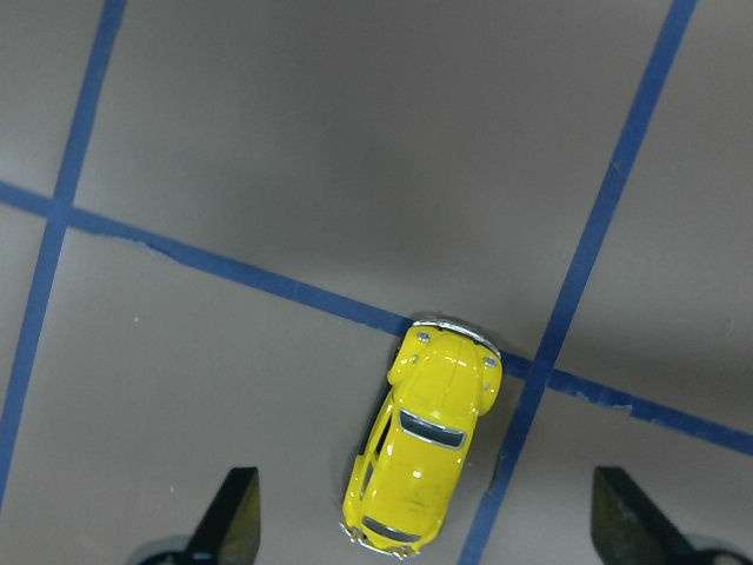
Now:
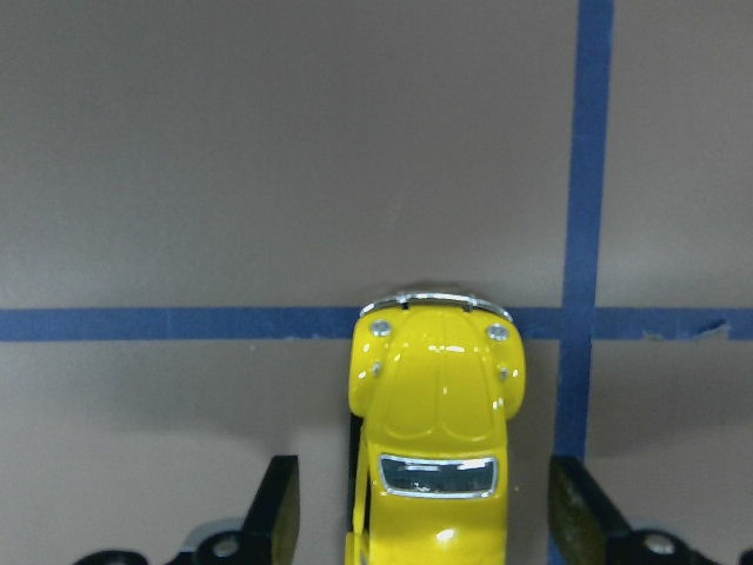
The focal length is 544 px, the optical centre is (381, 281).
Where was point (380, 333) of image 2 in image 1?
[422, 339]
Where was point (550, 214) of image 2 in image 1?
[544, 303]
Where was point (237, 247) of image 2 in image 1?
[352, 260]
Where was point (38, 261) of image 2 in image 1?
[232, 229]
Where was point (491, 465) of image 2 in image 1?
[462, 435]
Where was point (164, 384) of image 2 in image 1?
[278, 326]
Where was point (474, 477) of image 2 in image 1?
[451, 438]
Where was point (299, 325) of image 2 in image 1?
[372, 318]
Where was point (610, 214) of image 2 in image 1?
[580, 315]
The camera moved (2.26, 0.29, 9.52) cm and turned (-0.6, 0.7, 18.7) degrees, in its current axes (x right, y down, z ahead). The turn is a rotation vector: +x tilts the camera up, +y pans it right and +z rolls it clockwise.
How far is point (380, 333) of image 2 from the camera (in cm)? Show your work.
Same point in image 1: (422, 339)
Lens distortion: small
Corrected for the turn = (422, 339) rotated by (0.6, -0.7, -18.7) degrees = (431, 318)
Disparity in x = 431 - 380 = 51 px
Pixels from centre = 431 - 381 = 50 px
Depth = (focal length * move right - pixels from centre * move ahead) / disparity = (544 * 2.26 - 50 * 9.52) / 51 = (1229.44 - 476) / 51 = 753.44 / 51 = 14.8 cm
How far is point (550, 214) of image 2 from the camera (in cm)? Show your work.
Same point in image 1: (544, 303)
Lens distortion: small
Corrected for the turn = (544, 303) rotated by (0.6, -0.7, -18.7) degrees = (534, 245)
Disparity in y = 245 - 214 = 31 px
Pixels from centre = 245 - 281 = -36 px
Depth = (focal length * move down - pixels from centre * move ahead) / disparity = (544 * 0.29 - (-36) * 9.52) / 31 = (157.76 - (-342.72)) / 31 = 500.48 / 31 = 16.1 cm
